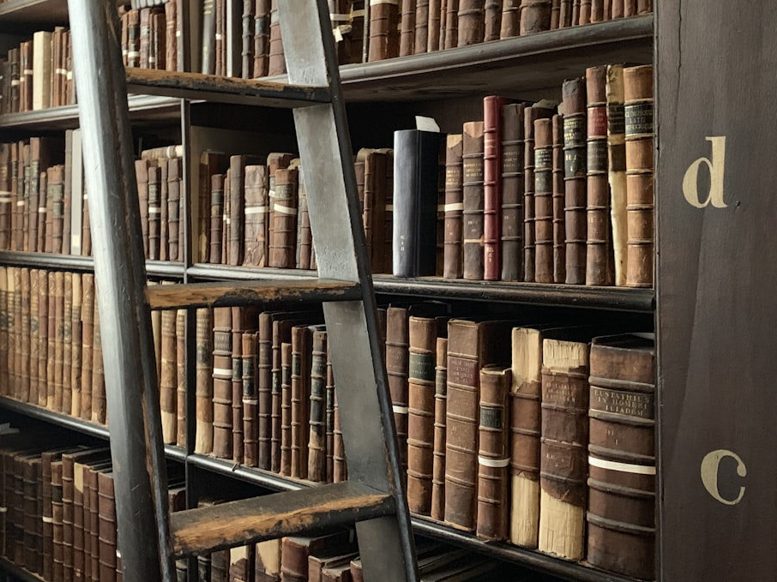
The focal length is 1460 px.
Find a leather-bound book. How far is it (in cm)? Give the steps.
Location: (563, 444)
Opposite edges: (561, 557), (564, 333)
Apparent size = √((564 − 561)² + (557 − 333)²) = 224 px
Physical size ≈ 36.1 cm
Distance from the camera = focal length × physical size / apparent size = 1460 × 36.1 / 224 = 235.3 cm
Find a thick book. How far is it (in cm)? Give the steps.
Location: (640, 174)
Opposite edges: (640, 66), (640, 285)
Apparent size = 285 − 66 = 219 px
Physical size ≈ 33.6 cm
Distance from the camera = focal length × physical size / apparent size = 1460 × 33.6 / 219 = 224.0 cm
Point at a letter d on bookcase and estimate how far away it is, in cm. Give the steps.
Location: (713, 176)
Opposite edges: (697, 207), (720, 135)
Apparent size = √((720 − 697)² + (207 − 135)²) = 76 px
Physical size ≈ 10.8 cm
Distance from the camera = focal length × physical size / apparent size = 1460 × 10.8 / 76 = 207.5 cm
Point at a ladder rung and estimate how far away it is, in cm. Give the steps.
Location: (276, 516)
Opposite edges: (171, 533), (391, 497)
Apparent size = √((391 − 171)² + (533 − 497)²) = 223 px
Physical size ≈ 30.8 cm
Distance from the camera = focal length × physical size / apparent size = 1460 × 30.8 / 223 = 201.7 cm
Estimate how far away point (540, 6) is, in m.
2.374
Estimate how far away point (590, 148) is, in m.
2.301
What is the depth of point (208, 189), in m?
3.028
